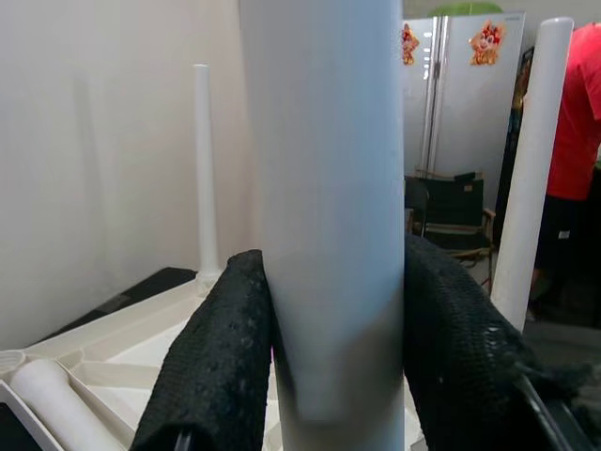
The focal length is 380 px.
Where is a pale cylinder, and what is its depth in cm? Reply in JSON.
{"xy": [322, 60], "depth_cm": 6.5}
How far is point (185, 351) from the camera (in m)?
0.060
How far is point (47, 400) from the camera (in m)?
0.384
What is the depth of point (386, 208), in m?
0.072
